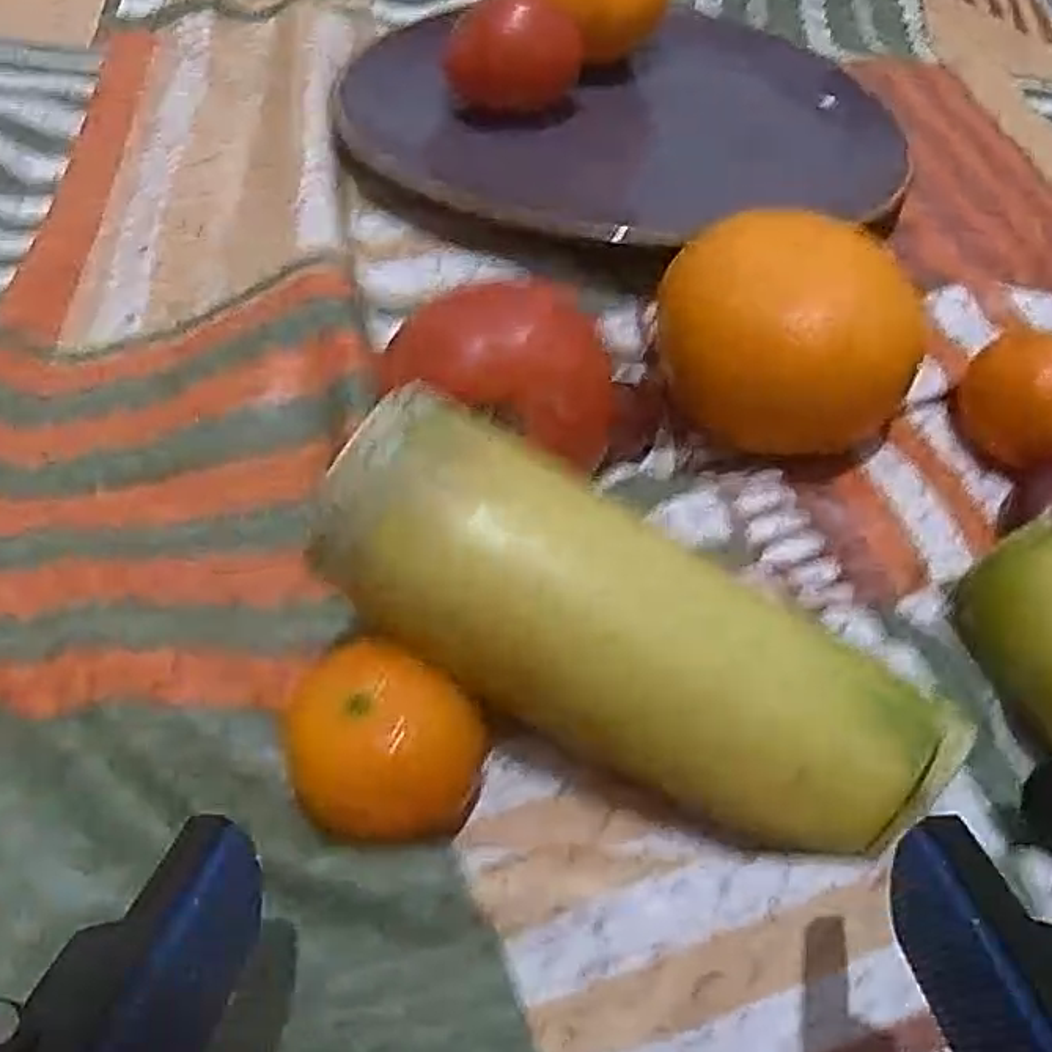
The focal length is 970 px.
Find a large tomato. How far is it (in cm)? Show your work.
Location: (507, 370)
Endpoints: (411, 317), (622, 399)
Size in the image = √((622 − 411)² + (399 − 317)²) = 226 px
Actual size ≈ 4.3 cm
Distance from the camera = focal length × actual size ÷ size in the image = 970 × 4.3 ÷ 226 = 18.5 cm
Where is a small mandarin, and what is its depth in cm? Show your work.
Location: (384, 739)
Endpoints: (283, 702), (475, 798)
Size in the image = √((475 − 283)² + (798 − 702)²) = 215 px
Actual size ≈ 3.5 cm
Distance from the camera = focal length × actual size ÷ size in the image = 970 × 3.5 ÷ 215 = 15.8 cm
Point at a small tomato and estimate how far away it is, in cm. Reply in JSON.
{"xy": [513, 49], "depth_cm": 27.5}
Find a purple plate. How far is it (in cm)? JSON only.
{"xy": [705, 142], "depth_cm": 30.3}
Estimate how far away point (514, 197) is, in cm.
26.2
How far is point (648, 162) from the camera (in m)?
0.293
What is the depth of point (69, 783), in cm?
14.9
